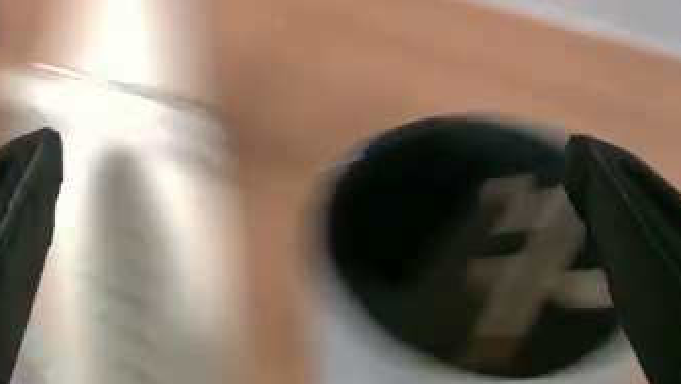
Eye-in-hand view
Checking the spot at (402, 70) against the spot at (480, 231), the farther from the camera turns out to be the spot at (402, 70).
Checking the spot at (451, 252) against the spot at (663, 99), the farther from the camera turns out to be the spot at (663, 99).
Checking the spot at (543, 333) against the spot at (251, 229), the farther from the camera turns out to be the spot at (251, 229).
